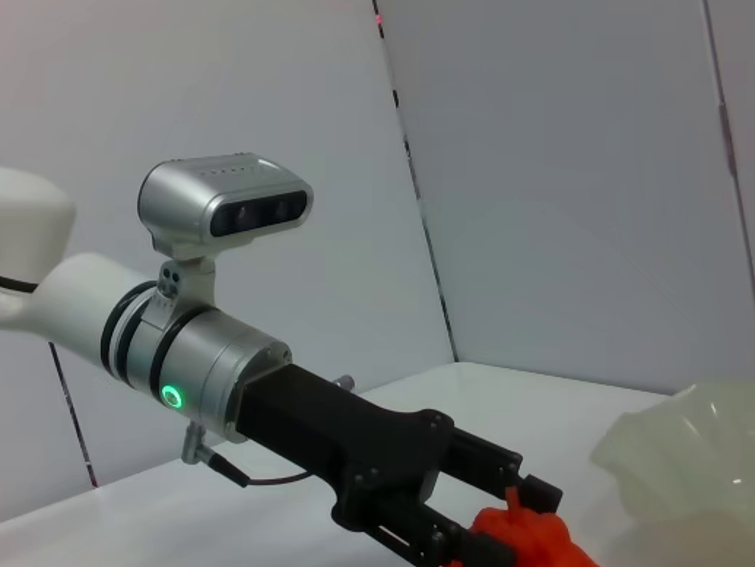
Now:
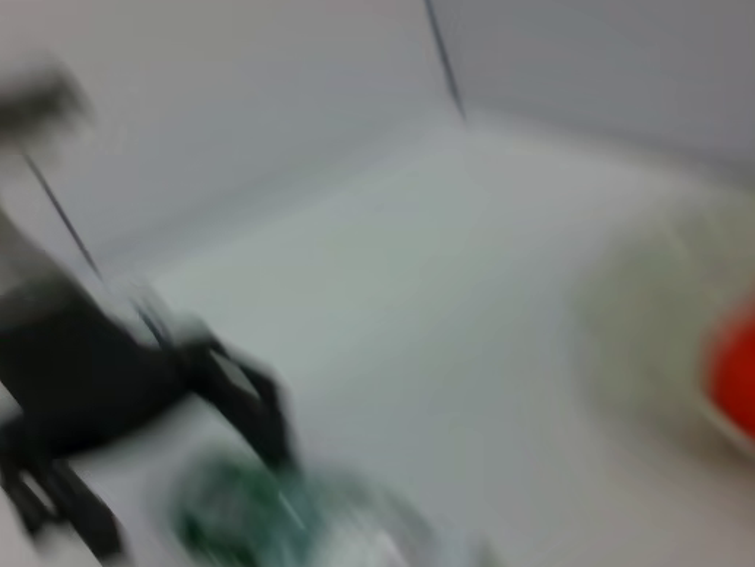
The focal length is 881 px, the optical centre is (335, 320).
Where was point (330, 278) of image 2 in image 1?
hidden
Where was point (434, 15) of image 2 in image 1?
[432, 235]
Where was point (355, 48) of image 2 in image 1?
[359, 254]
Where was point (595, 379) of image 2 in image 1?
[591, 521]
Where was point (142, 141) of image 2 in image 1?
hidden
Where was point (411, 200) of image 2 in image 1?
[399, 398]
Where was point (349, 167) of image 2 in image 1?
[343, 362]
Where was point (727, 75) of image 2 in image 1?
[706, 268]
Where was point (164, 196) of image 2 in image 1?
hidden
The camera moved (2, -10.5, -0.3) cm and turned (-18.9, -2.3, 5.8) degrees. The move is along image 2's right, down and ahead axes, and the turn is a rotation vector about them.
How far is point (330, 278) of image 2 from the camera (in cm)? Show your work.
Same point in image 1: hidden, so can't triangulate
Estimated depth ~ 77.6 cm
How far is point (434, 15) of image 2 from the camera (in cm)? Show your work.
Same point in image 1: (432, 235)
Lens distortion: small
Corrected for the turn = (432, 235) rotated by (18.9, 2.3, -5.8) degrees = (453, -94)
Shift in y = -94 - 15 = -109 px
Pixels from centre = -94 - 320 = -414 px
Depth = (focal length * move down - pixels from centre * move ahead) / shift = (881 * (-10.5) - (-414) * (-0.3)) / (-109) = (-9250.5 - 124.2) / (-109) = -9374.7 / (-109) = 86.0 cm
